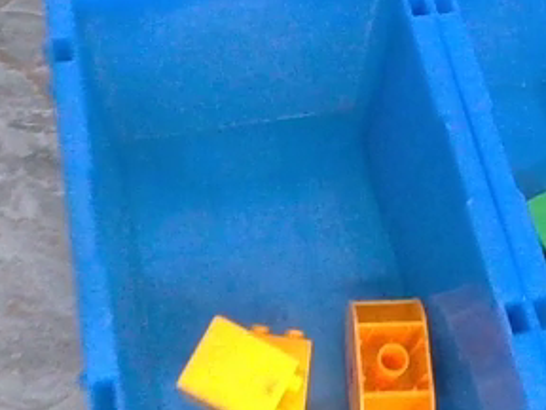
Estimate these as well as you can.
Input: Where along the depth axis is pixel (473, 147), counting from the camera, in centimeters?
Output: The depth is 28.0 centimeters.
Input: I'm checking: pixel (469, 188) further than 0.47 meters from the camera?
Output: no
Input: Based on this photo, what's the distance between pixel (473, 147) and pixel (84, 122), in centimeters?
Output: It comes to 14.5 centimeters.
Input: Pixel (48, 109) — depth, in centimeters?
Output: It's about 41.3 centimeters away.
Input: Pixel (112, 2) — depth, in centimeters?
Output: 31.0 centimeters.
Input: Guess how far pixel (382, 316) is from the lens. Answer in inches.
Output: Estimated at 13.3 inches.
